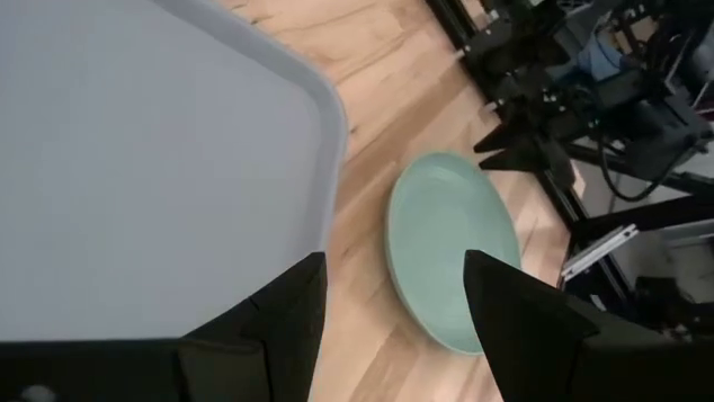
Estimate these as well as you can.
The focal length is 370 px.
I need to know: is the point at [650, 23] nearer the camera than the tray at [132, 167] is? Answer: No.
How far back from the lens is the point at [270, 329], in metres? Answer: 0.062
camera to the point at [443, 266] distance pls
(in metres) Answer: 0.454
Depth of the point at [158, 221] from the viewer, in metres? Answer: 0.279
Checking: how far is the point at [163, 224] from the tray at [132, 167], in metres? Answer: 0.050
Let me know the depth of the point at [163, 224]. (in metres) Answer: 0.281
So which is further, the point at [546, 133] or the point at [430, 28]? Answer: point at [430, 28]
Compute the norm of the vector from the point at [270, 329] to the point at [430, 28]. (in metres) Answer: 0.637
